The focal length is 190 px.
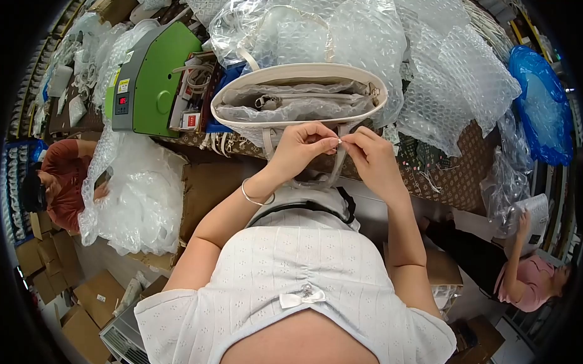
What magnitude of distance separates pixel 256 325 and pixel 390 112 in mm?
561

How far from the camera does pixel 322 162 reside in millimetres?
585

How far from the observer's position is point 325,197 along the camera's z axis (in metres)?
0.442

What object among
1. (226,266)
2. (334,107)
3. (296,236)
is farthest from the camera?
(334,107)

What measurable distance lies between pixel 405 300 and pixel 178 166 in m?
0.972

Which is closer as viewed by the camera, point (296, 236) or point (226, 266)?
point (226, 266)

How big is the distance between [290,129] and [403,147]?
18.97 inches

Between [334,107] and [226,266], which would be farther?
[334,107]

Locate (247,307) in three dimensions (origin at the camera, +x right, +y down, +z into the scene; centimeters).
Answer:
(-4.3, 11.9, 15.3)

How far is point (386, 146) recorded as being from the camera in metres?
0.249

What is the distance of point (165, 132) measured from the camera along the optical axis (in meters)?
0.536

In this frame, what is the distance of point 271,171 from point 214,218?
0.143 metres

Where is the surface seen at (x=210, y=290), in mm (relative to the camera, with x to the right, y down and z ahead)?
(-92, 120, 178)

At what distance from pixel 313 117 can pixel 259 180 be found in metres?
0.196

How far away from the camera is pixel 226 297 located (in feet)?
0.541

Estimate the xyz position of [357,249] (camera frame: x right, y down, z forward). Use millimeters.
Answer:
(88, 90, 236)

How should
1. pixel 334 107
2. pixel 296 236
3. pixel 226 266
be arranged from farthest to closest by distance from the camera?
pixel 334 107 → pixel 296 236 → pixel 226 266

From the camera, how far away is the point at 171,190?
667mm

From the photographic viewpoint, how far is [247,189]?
30.8 centimetres

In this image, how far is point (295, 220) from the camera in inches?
13.35

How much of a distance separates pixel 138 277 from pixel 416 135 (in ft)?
9.310

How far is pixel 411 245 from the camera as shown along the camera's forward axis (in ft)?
0.931
